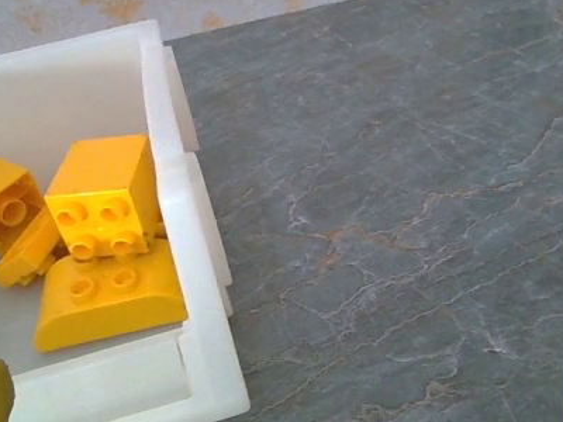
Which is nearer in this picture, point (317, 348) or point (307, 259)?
point (317, 348)

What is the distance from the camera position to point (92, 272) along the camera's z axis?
0.221 meters

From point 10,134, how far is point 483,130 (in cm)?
24.1

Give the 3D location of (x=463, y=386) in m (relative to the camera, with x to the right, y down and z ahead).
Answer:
(0.061, 0.059, 0.186)

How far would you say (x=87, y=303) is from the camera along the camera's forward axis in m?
0.211

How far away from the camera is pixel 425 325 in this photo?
205 millimetres

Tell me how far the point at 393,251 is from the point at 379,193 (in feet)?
0.124

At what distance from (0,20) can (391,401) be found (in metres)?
0.423

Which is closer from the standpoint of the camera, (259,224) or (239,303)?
(239,303)

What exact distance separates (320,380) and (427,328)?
44 mm

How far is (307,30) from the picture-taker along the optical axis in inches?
16.24

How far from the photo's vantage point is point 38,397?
15.7 cm

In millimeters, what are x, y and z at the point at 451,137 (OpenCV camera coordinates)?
(89, -39, 286)

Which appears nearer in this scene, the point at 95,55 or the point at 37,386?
the point at 37,386

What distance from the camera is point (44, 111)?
10.44 inches

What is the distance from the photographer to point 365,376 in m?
0.194

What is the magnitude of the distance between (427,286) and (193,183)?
0.337 feet

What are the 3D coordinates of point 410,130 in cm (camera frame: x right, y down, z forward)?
(7.0, -4.4, 29.6)

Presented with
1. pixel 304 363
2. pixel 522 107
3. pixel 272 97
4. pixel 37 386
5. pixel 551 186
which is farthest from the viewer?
pixel 272 97

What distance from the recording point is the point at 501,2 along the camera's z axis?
400 millimetres

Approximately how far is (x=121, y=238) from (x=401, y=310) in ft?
0.363

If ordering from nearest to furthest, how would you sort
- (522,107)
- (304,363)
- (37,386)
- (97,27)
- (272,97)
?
(37,386) → (304,363) → (522,107) → (272,97) → (97,27)

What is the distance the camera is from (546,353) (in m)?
0.189
